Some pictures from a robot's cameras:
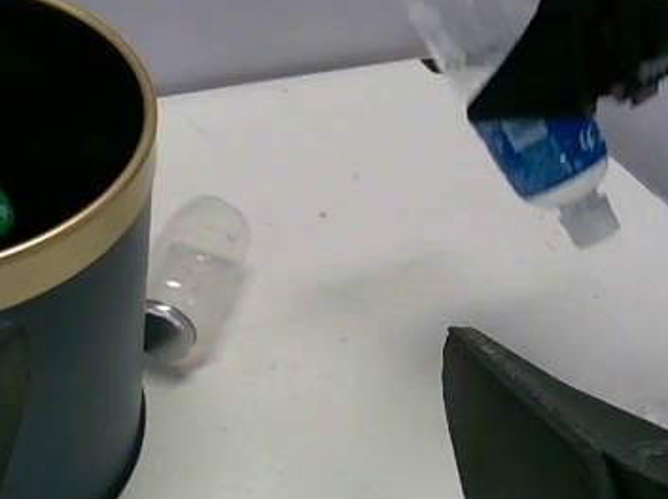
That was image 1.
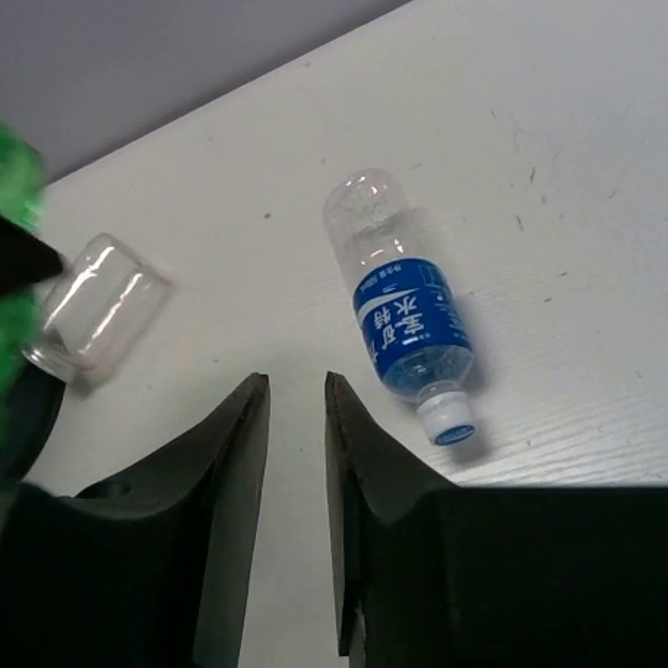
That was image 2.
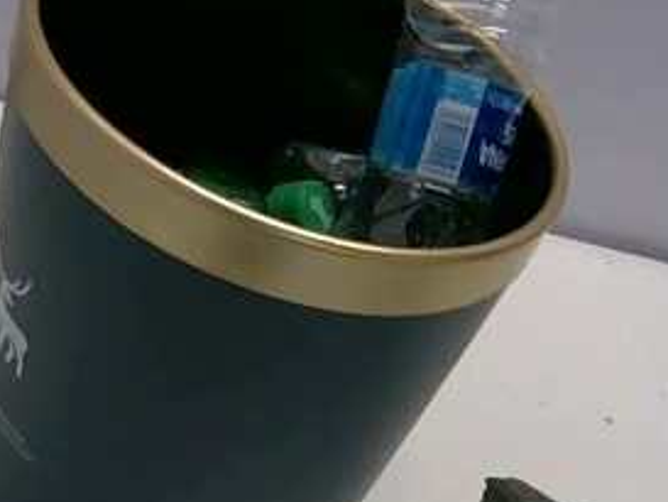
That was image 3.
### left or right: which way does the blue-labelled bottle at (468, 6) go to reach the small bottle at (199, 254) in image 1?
left

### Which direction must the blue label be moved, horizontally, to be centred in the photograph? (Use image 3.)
left

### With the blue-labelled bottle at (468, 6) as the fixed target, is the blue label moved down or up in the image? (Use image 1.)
up

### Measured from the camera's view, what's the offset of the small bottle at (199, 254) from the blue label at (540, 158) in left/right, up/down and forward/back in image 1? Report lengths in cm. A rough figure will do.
22 cm to the left, 6 cm down, 11 cm forward

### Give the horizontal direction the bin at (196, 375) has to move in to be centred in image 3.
right

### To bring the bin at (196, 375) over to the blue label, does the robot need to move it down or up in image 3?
up

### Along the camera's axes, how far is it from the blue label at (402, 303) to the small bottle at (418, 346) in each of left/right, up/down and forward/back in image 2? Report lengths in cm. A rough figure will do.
1 cm to the right, 3 cm down, 2 cm back

